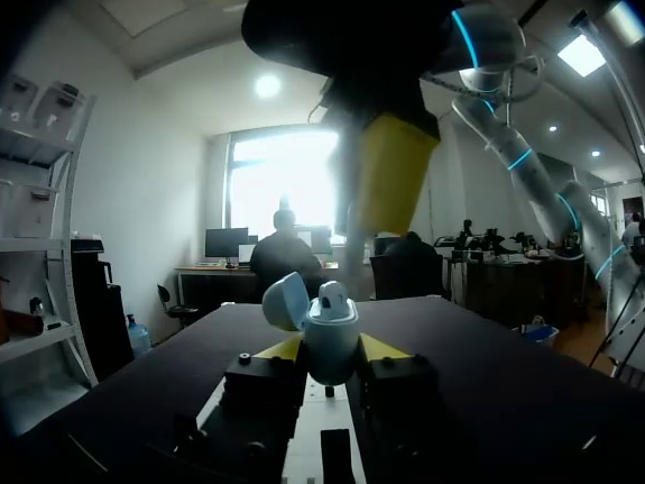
How far off is the point at (385,203) from the case at (330,336)?
Answer: About 6.0 centimeters, straight-line.
How far off is the white earbud at (331,298) from the point at (334,309)?
Answer: About 0.6 centimeters, straight-line.
How far off is the point at (298,180) from the point at (273,56)?
Answer: About 280.8 centimeters, straight-line.
How far off is the point at (260,229) from the point at (139,210)?
Answer: About 150.6 centimeters, straight-line.
distance from camera to the white earbud at (331,298)?
Answer: Roughly 10.8 centimeters from the viewpoint.
Let me know how far beyond the point at (334,309) the point at (260,229) sits along the viewing direction.
Answer: The point at (260,229) is farther by 275.3 centimeters.
Depth estimate for the case at (330,336), please.
Answer: It's about 9.7 centimeters away.
